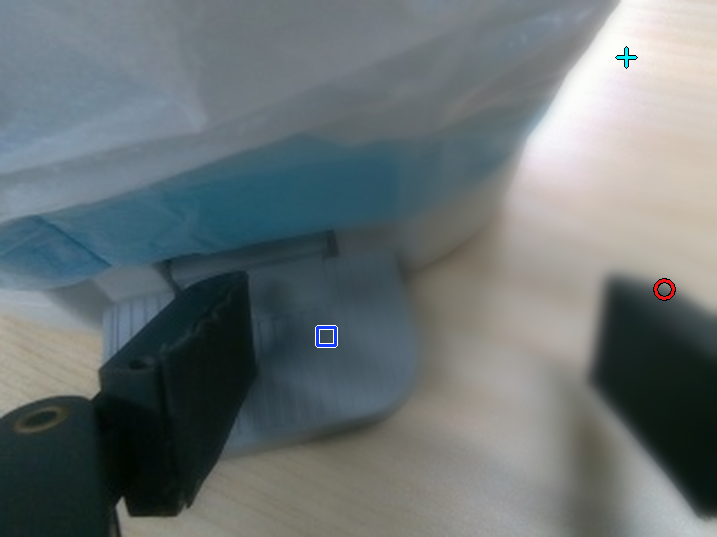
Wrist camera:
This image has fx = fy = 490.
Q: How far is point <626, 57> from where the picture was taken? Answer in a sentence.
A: The estimated depth of point <626, 57> from the camera is 176 mm.
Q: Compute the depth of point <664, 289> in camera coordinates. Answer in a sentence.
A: Relative to the camera, point <664, 289> sits at a depth of 81 mm.
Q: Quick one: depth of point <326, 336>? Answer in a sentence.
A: The z-distance from the camera to point <326, 336> is 99 mm.
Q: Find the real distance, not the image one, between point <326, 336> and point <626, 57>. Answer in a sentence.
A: Taking depth into account, point <326, 336> and point <626, 57> are 161 mm apart.
